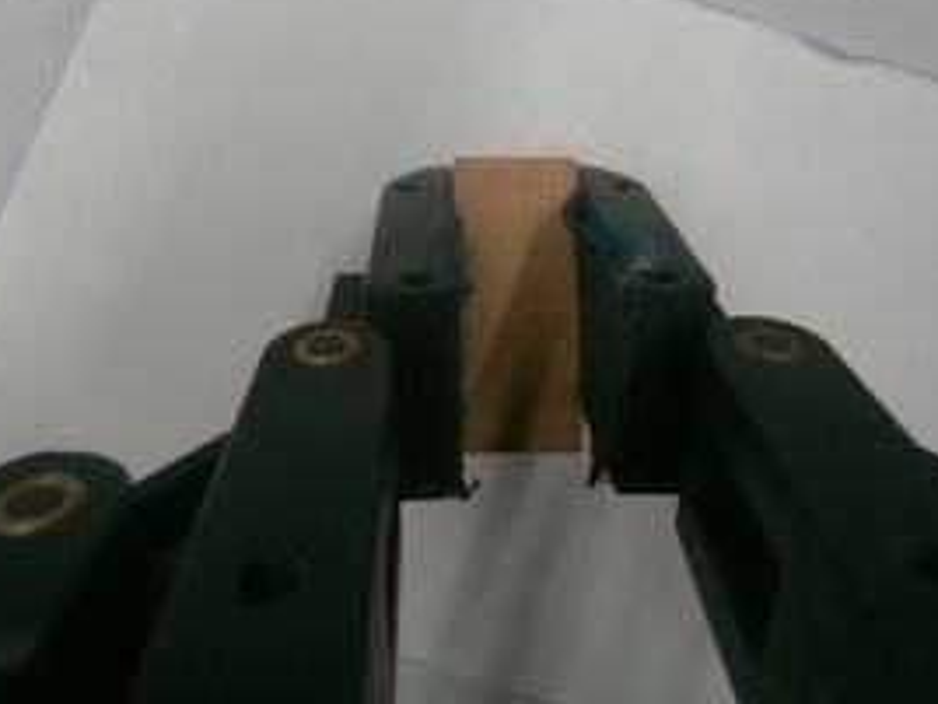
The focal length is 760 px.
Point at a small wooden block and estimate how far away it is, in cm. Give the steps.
Position in the image: (512, 190)
Edge pixels: (515, 158), (520, 449)
Size in pixels = sqrt((520 - 515)^2 + (449 - 158)^2) = 291 px
Physical size ≈ 3.9 cm
Depth = focal length * physical size / size in pixels = 760 * 3.9 / 291 = 10.2 cm
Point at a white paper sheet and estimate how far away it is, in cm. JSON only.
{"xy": [327, 47], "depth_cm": 11.7}
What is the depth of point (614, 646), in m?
0.11
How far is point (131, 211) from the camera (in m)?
0.11
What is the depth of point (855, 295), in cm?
11.4
